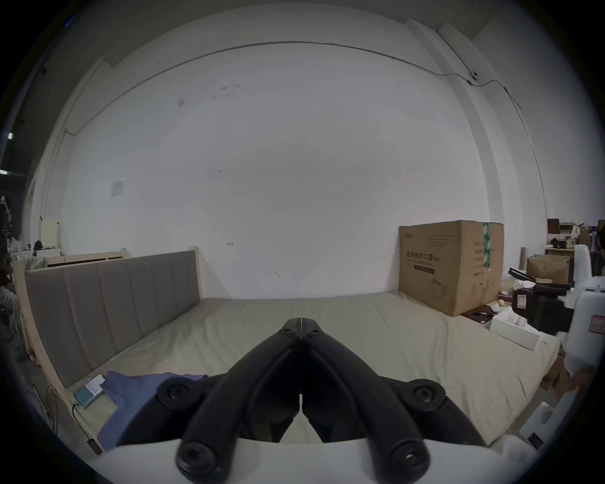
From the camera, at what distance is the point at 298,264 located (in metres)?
1.22

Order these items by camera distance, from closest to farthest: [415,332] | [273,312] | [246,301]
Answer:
1. [415,332]
2. [273,312]
3. [246,301]

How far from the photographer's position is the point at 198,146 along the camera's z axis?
116.8cm

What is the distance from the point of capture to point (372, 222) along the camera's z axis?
124.3 cm

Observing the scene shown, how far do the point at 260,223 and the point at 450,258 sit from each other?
118.0 centimetres

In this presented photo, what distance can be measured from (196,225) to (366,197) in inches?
50.29

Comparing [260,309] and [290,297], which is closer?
[260,309]

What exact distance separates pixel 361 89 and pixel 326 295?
1.85m

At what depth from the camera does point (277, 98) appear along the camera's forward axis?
118.8 centimetres

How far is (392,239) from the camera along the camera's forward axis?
4.112 feet

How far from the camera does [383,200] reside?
4.073ft

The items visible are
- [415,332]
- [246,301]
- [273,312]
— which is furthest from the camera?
[246,301]

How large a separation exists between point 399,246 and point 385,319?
0.68 meters

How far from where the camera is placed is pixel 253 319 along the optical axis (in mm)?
857

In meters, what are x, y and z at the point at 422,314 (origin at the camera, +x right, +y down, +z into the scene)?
(0.636, 0.379, 0.767)

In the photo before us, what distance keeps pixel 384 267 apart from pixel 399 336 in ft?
2.35

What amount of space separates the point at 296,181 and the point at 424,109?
5.228ft

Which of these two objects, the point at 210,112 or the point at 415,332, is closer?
the point at 415,332

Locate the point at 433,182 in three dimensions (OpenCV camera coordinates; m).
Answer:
(1.144, -0.526, 1.247)

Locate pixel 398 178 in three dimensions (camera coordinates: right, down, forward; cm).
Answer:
(76.1, -51.4, 123.8)

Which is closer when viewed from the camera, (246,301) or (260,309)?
(260,309)

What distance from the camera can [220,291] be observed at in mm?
1198

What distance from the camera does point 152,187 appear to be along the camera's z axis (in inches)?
45.39
